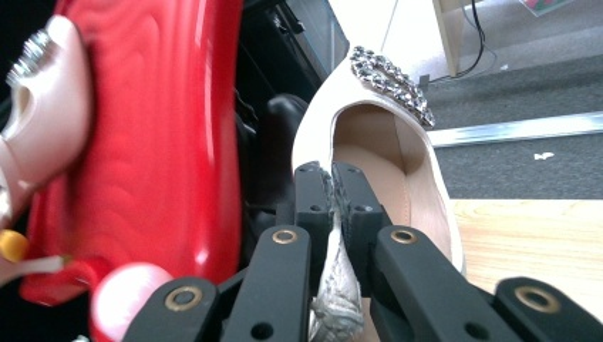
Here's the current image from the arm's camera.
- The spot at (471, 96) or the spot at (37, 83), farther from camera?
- The spot at (471, 96).
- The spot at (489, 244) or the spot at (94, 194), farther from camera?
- The spot at (489, 244).
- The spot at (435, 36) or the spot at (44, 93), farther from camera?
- The spot at (435, 36).
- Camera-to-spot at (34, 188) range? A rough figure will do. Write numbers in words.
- Twenty-three centimetres.
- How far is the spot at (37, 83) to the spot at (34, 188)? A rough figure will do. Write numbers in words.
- Eight centimetres.
